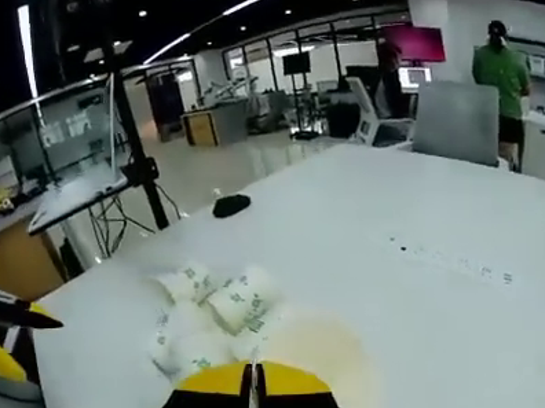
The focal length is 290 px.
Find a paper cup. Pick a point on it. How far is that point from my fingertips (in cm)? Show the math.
Where the fingertips would meet: at (275, 336), depth ≈ 12.8 cm
Paper cup: at (251, 294), depth ≈ 36.6 cm
Forward = object depth - fingertip depth = 36.6 - 12.8 = 23.8 cm
Right of the fingertips ≈ -1.1 cm
Down from the fingertips ≈ 4.4 cm
Distance = √(forward² + right² + down²) = √(23.8² + (-1.1)² + 4.4²) = 24.2 cm
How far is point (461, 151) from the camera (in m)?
1.080
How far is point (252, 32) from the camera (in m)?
4.872
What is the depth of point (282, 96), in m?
4.998
